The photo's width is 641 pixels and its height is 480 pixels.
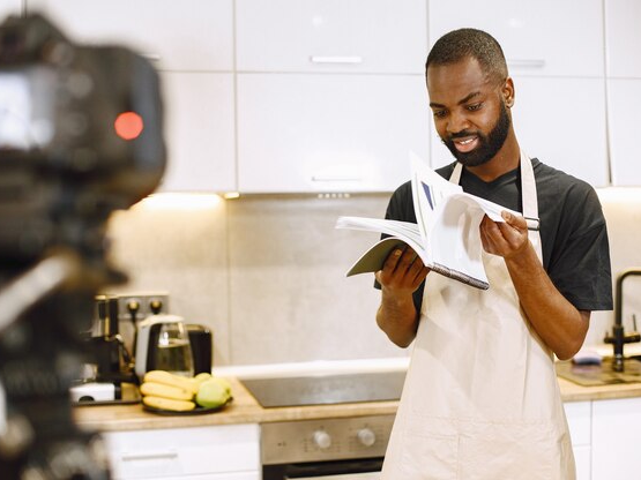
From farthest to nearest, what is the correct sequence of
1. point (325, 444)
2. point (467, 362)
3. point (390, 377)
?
1. point (390, 377)
2. point (325, 444)
3. point (467, 362)

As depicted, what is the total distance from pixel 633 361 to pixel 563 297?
1517 mm

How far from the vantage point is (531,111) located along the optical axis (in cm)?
261

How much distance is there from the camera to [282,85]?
2486mm

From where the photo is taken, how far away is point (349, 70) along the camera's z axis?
2513 mm

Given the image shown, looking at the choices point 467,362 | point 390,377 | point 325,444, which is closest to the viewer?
point 467,362

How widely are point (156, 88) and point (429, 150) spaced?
230 centimetres

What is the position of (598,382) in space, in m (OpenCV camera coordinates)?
(0.83, 0.42, 2.47)

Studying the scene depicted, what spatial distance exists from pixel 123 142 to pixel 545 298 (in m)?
1.23

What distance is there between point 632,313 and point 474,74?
1.85 m

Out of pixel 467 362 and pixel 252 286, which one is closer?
pixel 467 362

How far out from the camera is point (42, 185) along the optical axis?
12.0 inches

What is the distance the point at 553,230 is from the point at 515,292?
5.6 inches

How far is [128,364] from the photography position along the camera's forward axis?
259 cm

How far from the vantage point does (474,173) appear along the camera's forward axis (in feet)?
5.47

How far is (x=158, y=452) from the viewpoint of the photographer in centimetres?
215

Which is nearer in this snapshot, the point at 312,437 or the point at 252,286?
the point at 312,437

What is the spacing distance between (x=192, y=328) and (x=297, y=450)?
56 cm

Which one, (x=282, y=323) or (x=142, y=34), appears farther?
(x=282, y=323)

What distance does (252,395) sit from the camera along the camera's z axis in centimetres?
241

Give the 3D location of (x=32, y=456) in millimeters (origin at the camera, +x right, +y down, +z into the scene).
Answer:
(-110, 82, 319)

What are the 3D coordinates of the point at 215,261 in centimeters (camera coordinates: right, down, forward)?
(-35, 7, 279)

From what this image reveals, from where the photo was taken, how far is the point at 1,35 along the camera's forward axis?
0.99 feet
